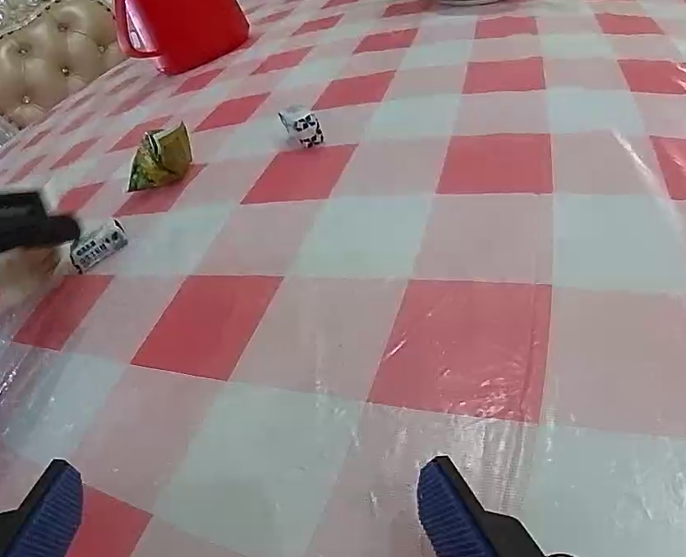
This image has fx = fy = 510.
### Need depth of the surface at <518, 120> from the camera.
26.2 centimetres

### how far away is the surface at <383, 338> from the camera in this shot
17.7 centimetres

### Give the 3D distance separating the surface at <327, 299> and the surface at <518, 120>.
15.7 centimetres

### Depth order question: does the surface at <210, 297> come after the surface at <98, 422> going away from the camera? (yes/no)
yes

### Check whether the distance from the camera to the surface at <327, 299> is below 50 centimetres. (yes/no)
yes

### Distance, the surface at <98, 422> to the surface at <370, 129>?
22.4 centimetres

